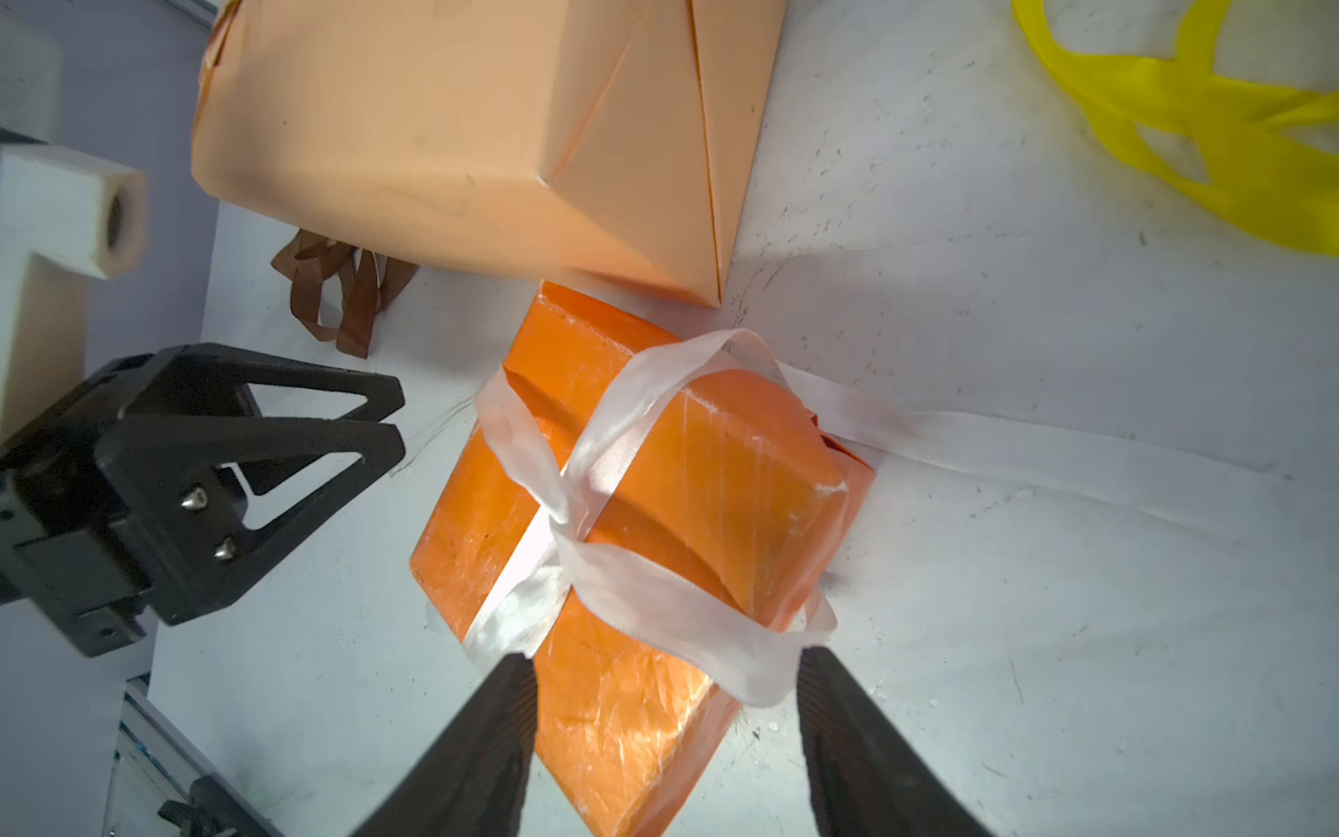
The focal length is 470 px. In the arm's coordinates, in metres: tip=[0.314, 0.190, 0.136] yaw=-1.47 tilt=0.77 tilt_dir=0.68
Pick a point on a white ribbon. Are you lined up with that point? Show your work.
White ribbon: at (1188, 489)
Going straight down, the gripper lands at: (726, 631)
Error right in the picture ≈ 0.124 m
Error up in the picture ≈ 0.036 m
Picture right, in the arm's axes = (cos(yaw), sin(yaw)) = (cos(-1.47), sin(-1.47)) = (0.101, -0.995)
Picture up, in the arm's axes = (-sin(yaw), cos(yaw)) = (0.995, 0.101)
Move = error right × picture right + error up × picture up = 0.124 × (0.101, -0.995) + 0.036 × (0.995, 0.101) = (0.048, -0.120) m
Goal = tip + move = (0.314, 0.190) + (0.048, -0.120) = (0.362, 0.070) m
Distance to move = √(0.048² + (-0.120)²) = 0.129 m
Lined up (within 0.02 m)? 0.129 ≥ 0.02, so no
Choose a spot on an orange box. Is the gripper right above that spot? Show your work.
Orange box: at (741, 489)
Going straight down, the gripper lands at: (726, 631)
Error right in the picture ≈ 0.005 m
Error up in the picture ≈ 0.035 m
Picture right, in the arm's axes = (cos(yaw), sin(yaw)) = (cos(-1.47), sin(-1.47)) = (0.101, -0.995)
Picture up, in the arm's axes = (-sin(yaw), cos(yaw)) = (0.995, 0.101)
Move = error right × picture right + error up × picture up = 0.005 × (0.101, -0.995) + 0.035 × (0.995, 0.101) = (0.035, -0.001) m
Goal = tip + move = (0.314, 0.190) + (0.035, -0.001) = (0.349, 0.189) m
Distance to move = √(0.035² + (-0.001)²) = 0.035 m
Lined up (within 0.02 m)? 0.035 ≥ 0.02, so no
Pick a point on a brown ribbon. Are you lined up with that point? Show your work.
Brown ribbon: at (314, 257)
Going straight down, the gripper lands at: (726, 631)
Error right in the picture ≈ -0.369 m
Error up in the picture ≈ 0.206 m
Picture right, in the arm's axes = (cos(yaw), sin(yaw)) = (cos(-1.47), sin(-1.47)) = (0.101, -0.995)
Picture up, in the arm's axes = (-sin(yaw), cos(yaw)) = (0.995, 0.101)
Move = error right × picture right + error up × picture up = -0.369 × (0.101, -0.995) + 0.206 × (0.995, 0.101) = (0.168, 0.388) m
Goal = tip + move = (0.314, 0.190) + (0.168, 0.388) = (0.482, 0.578) m
Distance to move = √(0.168² + 0.388²) = 0.423 m
Lined up (within 0.02 m)? 0.423 ≥ 0.02, so no
